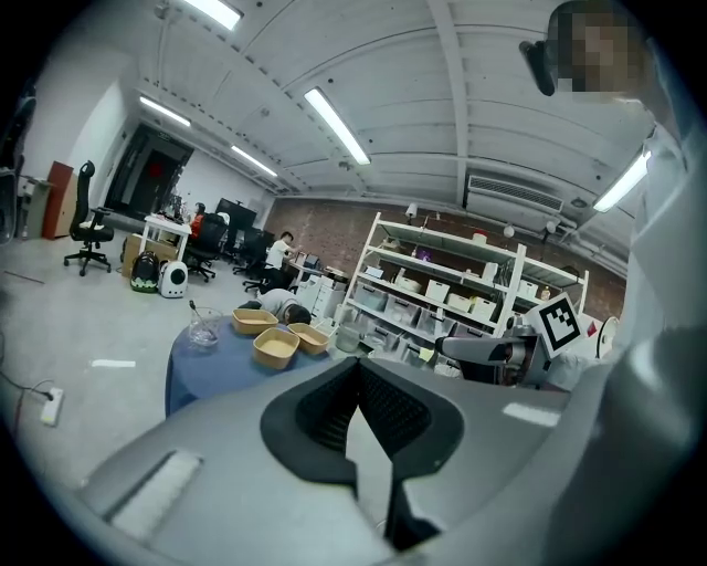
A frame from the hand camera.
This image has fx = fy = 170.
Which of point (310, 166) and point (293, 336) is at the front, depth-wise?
point (293, 336)
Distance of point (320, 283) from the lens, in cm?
around 280 centimeters
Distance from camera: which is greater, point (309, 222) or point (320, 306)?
point (309, 222)
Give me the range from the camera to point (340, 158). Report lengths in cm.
around 252 centimeters
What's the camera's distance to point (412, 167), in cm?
around 225 centimeters
